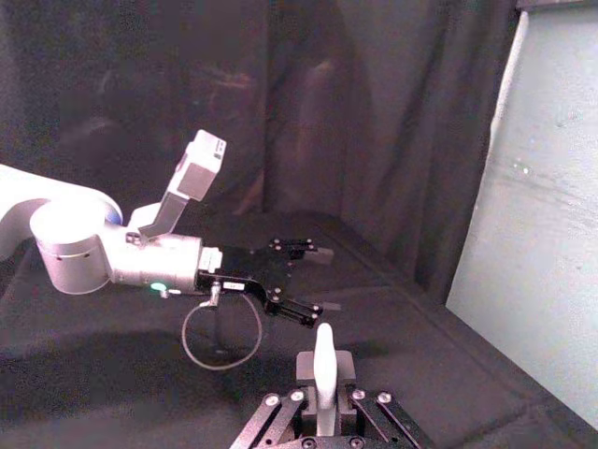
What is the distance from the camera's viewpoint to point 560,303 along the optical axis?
0.716 metres

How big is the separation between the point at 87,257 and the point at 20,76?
51.0 cm

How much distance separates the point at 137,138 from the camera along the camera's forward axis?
0.741 m

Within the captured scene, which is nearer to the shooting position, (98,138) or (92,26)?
(92,26)

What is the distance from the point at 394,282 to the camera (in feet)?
2.107

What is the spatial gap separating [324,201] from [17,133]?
0.646 m

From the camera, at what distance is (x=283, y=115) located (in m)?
0.801

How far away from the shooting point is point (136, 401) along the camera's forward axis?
0.363 m

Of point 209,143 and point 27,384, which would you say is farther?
point 27,384

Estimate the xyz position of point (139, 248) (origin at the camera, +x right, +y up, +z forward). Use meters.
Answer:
(-0.155, -0.022, 0.358)

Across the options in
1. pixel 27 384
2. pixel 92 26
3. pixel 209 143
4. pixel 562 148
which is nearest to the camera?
pixel 209 143

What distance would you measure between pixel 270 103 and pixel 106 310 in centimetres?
51.4

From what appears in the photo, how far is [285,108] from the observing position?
794 mm

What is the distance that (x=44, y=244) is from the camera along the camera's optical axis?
32.8cm

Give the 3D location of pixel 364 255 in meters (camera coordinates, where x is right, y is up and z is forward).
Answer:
(0.132, -0.060, 0.733)

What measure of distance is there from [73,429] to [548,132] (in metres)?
0.875

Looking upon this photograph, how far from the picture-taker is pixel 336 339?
0.487 metres

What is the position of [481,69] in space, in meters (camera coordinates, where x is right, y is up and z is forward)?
(0.384, 0.327, 0.765)

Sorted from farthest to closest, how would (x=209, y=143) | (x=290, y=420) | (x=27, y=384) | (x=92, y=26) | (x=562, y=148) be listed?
(x=562, y=148)
(x=92, y=26)
(x=27, y=384)
(x=209, y=143)
(x=290, y=420)

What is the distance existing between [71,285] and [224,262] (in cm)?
15.1

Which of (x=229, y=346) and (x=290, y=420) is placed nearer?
(x=290, y=420)

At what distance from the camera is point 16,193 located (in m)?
0.355

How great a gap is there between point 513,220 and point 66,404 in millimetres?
843
